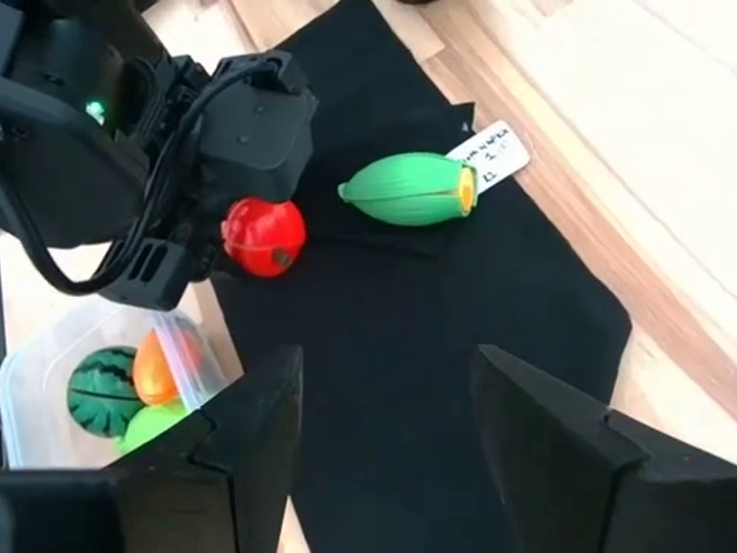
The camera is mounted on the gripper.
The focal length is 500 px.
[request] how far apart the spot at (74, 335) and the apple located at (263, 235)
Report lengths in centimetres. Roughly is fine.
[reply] 15 centimetres
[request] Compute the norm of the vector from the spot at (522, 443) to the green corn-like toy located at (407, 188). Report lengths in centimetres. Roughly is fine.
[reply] 25 centimetres
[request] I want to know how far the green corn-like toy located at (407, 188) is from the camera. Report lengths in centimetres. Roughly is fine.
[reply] 32 centimetres
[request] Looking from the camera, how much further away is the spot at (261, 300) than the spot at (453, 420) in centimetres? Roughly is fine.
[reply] 7 centimetres
